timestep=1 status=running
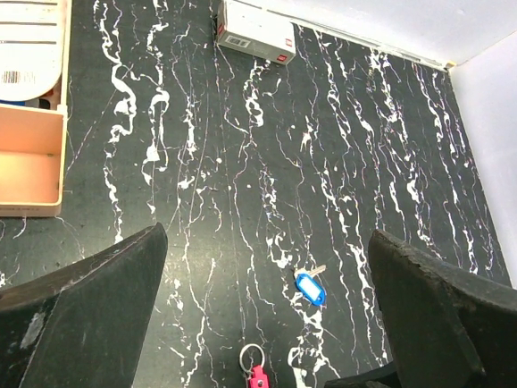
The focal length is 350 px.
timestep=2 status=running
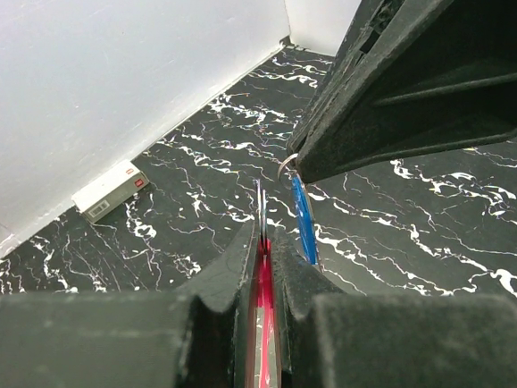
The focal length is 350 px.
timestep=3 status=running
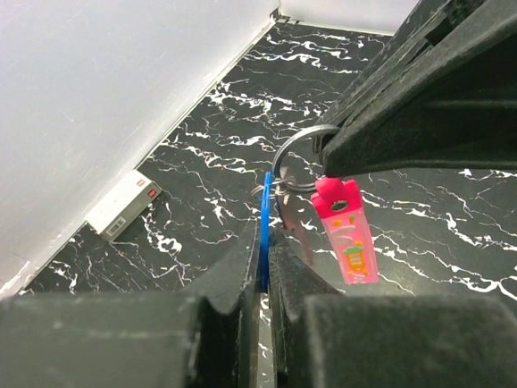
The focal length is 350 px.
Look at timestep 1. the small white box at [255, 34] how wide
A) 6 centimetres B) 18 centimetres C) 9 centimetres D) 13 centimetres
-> A
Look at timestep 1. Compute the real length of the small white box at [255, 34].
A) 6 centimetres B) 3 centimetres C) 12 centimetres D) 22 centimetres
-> C
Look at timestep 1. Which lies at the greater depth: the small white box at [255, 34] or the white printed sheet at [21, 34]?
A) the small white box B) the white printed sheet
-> A
